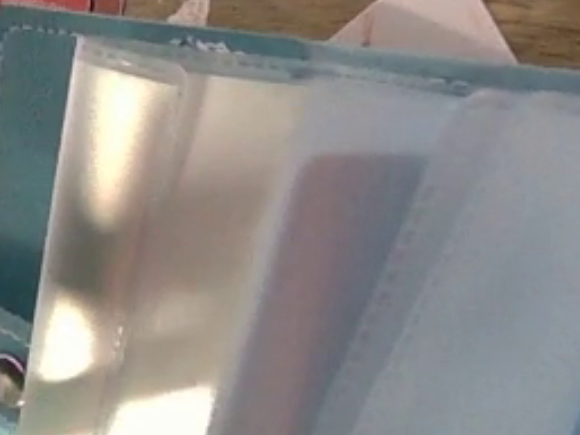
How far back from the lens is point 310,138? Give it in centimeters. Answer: 9.1 centimeters
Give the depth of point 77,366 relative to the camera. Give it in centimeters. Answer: 12.5 centimeters
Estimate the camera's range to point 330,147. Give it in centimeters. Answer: 9.1 centimeters
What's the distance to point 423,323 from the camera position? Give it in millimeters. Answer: 91 millimeters
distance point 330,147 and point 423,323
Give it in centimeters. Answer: 2.0 centimeters
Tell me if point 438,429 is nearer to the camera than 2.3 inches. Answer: no
